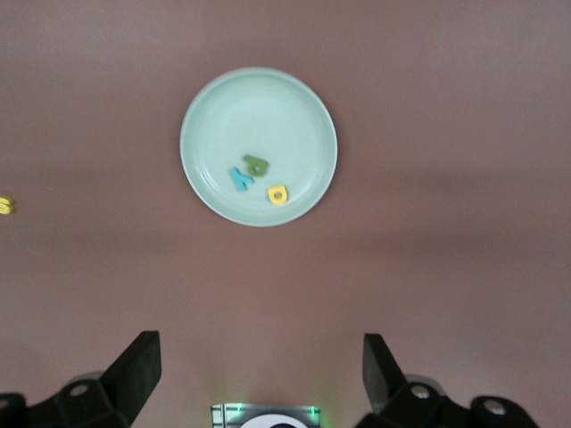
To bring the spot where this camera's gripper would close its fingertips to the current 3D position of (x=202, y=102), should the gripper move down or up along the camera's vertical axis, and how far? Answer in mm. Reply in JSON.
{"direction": "up", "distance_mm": 198}

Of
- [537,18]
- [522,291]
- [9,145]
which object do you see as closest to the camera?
[537,18]

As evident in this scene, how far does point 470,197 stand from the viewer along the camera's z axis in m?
0.474

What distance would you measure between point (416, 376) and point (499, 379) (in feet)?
0.468

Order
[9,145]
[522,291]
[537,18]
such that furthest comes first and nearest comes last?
[522,291]
[9,145]
[537,18]

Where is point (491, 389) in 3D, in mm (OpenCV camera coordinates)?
(351, 300, 590)

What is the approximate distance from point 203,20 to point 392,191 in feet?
1.050

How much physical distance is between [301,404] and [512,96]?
0.580 metres

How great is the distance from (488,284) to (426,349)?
0.145m

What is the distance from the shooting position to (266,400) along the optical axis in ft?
2.008

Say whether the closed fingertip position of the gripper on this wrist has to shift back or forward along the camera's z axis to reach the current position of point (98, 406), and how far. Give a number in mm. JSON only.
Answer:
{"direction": "back", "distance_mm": 65}

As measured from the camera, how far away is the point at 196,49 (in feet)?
1.369

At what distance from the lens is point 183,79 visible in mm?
430

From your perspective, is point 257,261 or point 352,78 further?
point 257,261

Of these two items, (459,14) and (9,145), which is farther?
(9,145)

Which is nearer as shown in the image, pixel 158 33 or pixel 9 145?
pixel 158 33

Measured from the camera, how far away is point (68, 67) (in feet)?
1.402

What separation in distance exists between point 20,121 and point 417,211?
54.9 centimetres

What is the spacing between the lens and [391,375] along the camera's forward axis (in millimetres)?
115

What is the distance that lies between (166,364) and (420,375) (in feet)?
1.426

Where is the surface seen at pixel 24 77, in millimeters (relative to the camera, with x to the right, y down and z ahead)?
(-333, -175, 433)

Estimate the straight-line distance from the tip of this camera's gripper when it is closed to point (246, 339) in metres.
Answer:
0.430

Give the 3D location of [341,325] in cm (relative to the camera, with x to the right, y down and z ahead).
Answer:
(8.6, 17.7, 55.1)

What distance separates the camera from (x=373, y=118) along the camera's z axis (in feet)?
1.446

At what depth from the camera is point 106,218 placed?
49.7cm

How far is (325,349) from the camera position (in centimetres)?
56.8

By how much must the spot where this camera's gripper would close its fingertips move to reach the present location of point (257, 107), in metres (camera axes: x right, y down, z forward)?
(-0.027, -0.195, 0.269)
